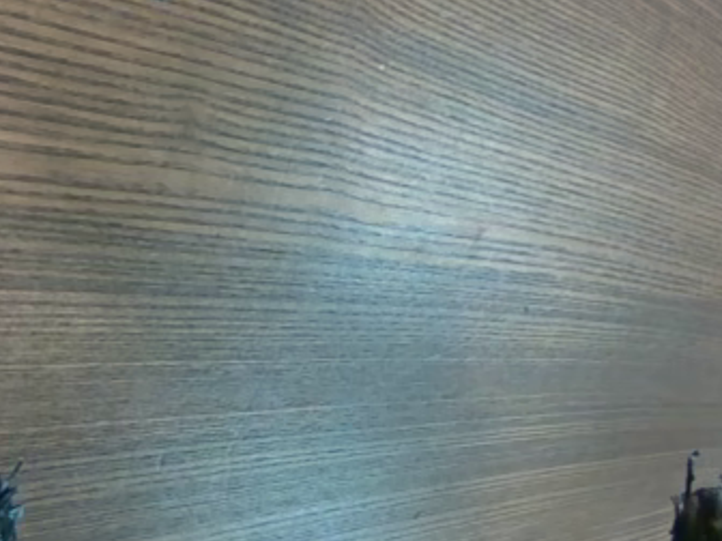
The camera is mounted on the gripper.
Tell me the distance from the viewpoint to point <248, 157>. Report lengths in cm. around 16.4 cm
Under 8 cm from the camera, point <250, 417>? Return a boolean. false
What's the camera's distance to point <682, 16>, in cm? around 25.4 cm
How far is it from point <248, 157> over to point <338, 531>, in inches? around 4.9 in
